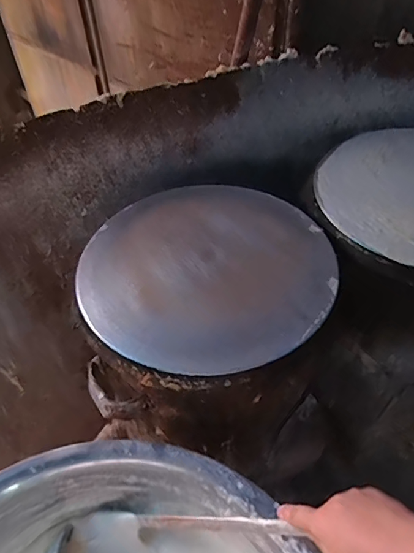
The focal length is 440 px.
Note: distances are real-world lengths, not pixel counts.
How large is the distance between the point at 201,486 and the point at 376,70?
2.805ft

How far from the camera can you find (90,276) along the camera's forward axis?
63.9cm

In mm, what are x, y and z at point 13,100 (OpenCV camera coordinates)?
(-952, -864, 2144)

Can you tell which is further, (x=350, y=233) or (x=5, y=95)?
(x=5, y=95)

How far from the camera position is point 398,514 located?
0.393 meters

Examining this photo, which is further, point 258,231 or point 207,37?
point 207,37

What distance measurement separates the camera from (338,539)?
39.5cm

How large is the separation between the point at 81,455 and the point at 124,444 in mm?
56

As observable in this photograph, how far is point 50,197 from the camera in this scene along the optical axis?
83.5cm

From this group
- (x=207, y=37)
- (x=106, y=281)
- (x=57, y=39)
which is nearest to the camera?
(x=106, y=281)

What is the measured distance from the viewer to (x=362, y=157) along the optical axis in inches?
31.43

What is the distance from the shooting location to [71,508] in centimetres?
60.1

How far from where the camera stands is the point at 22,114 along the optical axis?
221.3 cm

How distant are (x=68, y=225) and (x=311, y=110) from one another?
57.3cm

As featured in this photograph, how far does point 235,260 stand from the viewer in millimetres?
638

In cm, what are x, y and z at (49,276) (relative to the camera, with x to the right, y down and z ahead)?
(-34.4, 0.1, 94.8)

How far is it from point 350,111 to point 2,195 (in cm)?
73.2

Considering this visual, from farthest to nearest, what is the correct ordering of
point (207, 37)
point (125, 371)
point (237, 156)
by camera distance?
point (207, 37), point (237, 156), point (125, 371)

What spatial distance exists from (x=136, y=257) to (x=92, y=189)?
292 mm

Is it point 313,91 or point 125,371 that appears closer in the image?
point 125,371

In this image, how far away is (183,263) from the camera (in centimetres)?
63.9

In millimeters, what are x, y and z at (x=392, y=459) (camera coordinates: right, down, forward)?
(576, 568, 1353)

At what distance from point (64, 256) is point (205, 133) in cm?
39.8
